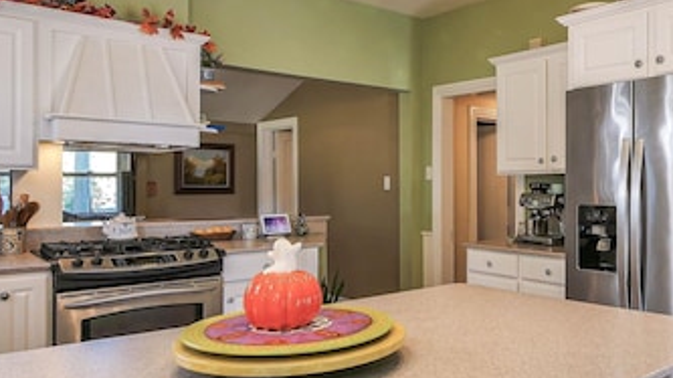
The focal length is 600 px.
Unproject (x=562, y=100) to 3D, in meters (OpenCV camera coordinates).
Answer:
(1.30, -0.51, 3.26)

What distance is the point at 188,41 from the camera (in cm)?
361

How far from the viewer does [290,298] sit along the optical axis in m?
1.17

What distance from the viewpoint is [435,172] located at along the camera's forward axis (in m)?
4.66

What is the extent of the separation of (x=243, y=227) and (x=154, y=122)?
0.98 metres

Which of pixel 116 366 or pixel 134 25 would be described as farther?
pixel 134 25

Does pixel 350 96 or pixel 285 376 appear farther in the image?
pixel 350 96

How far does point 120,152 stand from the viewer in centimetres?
397

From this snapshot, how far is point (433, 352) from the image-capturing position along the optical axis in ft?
3.93

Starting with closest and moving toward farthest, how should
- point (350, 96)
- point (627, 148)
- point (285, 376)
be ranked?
point (285, 376), point (627, 148), point (350, 96)

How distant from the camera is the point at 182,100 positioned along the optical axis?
3.59 meters

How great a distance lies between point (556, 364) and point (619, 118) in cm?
180

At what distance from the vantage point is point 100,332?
3.02 m

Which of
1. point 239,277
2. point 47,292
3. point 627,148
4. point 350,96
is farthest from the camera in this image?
point 350,96

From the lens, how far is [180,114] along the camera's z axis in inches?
141

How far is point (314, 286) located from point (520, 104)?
2.69m

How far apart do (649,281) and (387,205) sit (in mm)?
2889

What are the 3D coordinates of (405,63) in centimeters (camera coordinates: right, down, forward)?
(58, -101, 480)

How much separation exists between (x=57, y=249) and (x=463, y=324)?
7.96 feet

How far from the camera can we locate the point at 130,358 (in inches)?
50.4

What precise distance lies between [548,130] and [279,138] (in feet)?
13.1

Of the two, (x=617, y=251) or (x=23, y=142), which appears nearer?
(x=617, y=251)

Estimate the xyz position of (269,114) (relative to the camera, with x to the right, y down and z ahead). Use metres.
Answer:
(-0.70, -0.85, 7.11)
